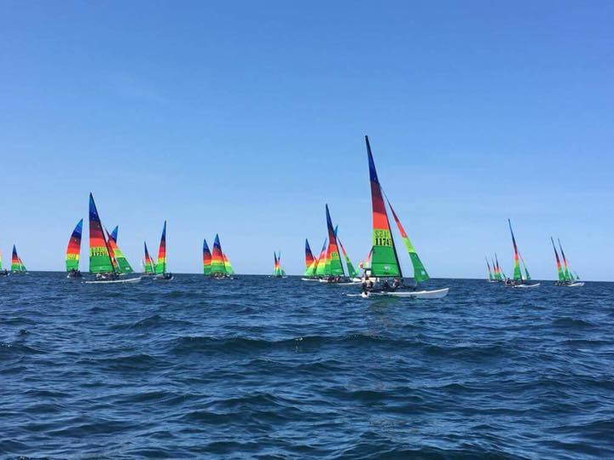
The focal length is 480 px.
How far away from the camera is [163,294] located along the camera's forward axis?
46.5 metres

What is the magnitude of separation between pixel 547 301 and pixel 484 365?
139 feet

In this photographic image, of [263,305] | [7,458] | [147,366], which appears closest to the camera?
[7,458]

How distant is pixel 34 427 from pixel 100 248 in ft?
192

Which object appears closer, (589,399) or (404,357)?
(589,399)

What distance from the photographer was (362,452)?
7.72 meters

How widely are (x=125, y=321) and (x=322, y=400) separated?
51.7 feet

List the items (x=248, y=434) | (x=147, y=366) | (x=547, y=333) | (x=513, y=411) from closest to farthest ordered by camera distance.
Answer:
(x=248, y=434), (x=513, y=411), (x=147, y=366), (x=547, y=333)

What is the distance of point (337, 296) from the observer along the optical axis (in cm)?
4936

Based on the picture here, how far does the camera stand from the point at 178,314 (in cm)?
2718

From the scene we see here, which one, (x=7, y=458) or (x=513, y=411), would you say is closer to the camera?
(x=7, y=458)

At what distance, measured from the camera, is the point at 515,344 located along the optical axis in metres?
18.9

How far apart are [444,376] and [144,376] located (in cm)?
813

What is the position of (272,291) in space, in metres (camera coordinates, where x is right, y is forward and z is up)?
(-4.40, 61.12, -7.89)

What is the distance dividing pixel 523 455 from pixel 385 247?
32580 millimetres

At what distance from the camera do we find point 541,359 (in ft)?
53.0

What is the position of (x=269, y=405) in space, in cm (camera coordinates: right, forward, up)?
(-81, 1020, -374)

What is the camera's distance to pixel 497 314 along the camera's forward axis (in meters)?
33.1

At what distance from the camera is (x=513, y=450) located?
8054 millimetres

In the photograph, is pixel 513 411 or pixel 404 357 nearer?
pixel 513 411

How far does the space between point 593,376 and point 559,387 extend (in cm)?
207

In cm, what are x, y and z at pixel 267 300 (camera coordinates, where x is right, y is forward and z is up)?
(-354, 4285, -629)

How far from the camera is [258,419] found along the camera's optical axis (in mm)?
9327
